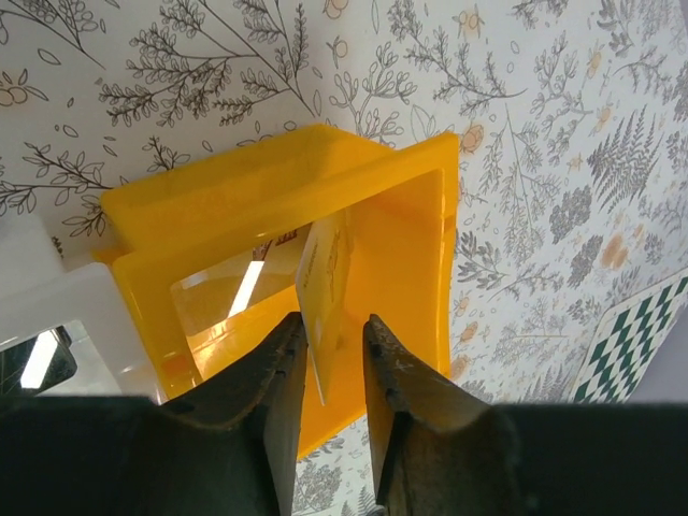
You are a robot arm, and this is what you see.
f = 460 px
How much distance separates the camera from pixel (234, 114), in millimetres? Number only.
191
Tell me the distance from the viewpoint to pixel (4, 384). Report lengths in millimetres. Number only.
156
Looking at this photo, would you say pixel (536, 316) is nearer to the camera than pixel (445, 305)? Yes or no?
No.
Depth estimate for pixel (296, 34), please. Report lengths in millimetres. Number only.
193
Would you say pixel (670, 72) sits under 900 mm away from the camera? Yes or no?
Yes.
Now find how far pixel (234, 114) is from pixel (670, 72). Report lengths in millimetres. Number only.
423
